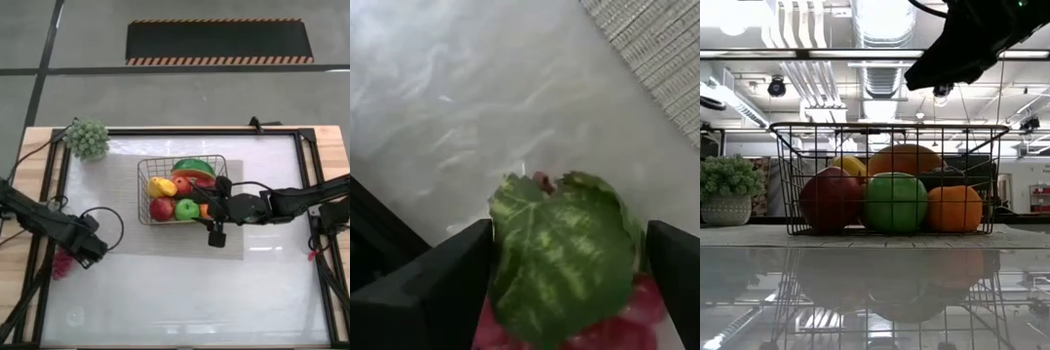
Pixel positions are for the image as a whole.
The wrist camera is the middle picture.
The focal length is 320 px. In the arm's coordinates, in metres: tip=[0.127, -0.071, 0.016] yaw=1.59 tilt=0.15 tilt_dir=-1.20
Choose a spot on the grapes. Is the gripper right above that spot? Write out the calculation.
Grapes: at (563, 258)
Spot straight below the gripper: (571, 232)
Gap right in the picture ≈ -0.002 m
Gap up in the picture ≈ 0.001 m
Picture right, in the arm's axes = (cos(yaw), sin(yaw)) = (cos(1.59), sin(1.59)) = (-0.019, 1.000)
Picture up, in the arm's axes = (-sin(yaw), cos(yaw)) = (-1.000, -0.019)
Move = gap right × picture right + gap up × picture up = -0.002 × (-0.019, 1.000) + 0.001 × (-1.000, -0.019) = (-0.001, -0.002) m
New position = tip + move = (0.127, -0.071) + (-0.001, -0.002) = (0.126, -0.073) m
Length of the move = √((-0.001)² + (-0.002)²) = 0.002 m
Lined up (within 0.02 m)? 0.002 < 0.02, so yes
